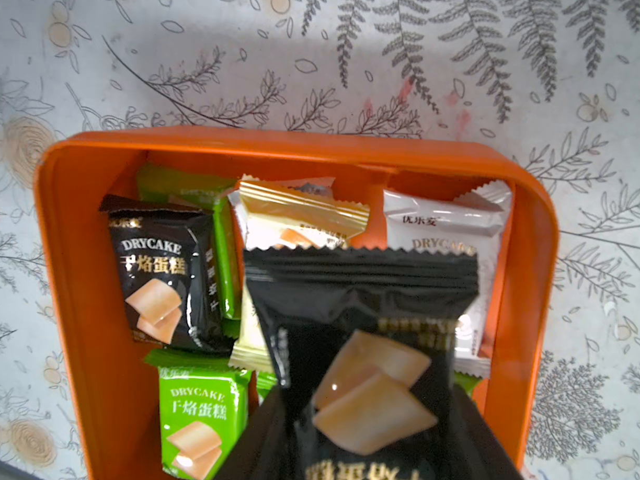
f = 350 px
Would a person facing the camera need to reach to their left to get the storage box at pixel (90, 166)? Return JSON. -> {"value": "no"}
An arm moving in from the image's left side grabs the first object it reaches horizontally. Which is it, the black packet at pixel (163, 236) or the white packet at pixel (463, 225)? Return JSON. -> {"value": "the black packet"}
Suppose the picture is mirrored left-to-right. Is the white packet at pixel (463, 225) then to the left or right of the black packet at pixel (163, 236)? Return JSON. -> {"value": "left"}
